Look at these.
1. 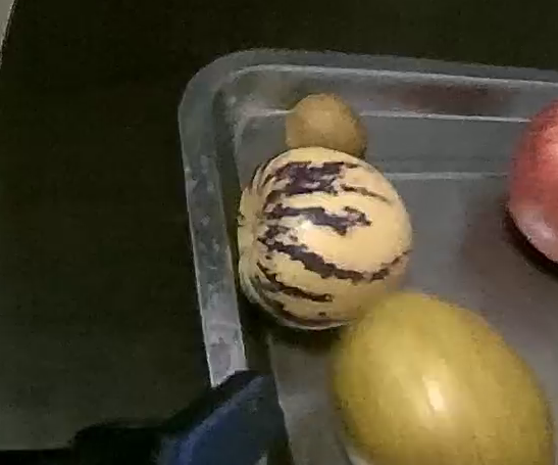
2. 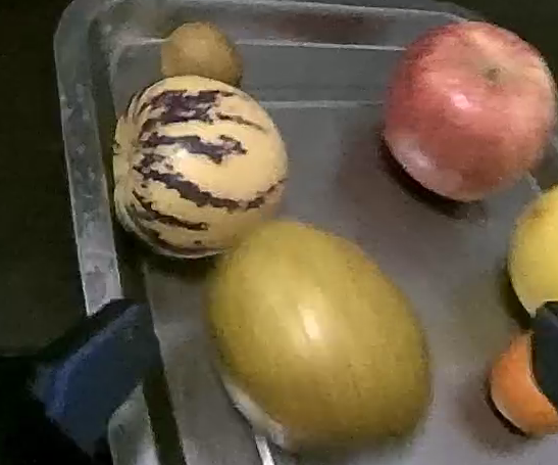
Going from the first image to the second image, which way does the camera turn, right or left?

Right

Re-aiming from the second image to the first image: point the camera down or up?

Up

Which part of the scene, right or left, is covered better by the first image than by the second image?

Left

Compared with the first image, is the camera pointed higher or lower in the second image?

Lower

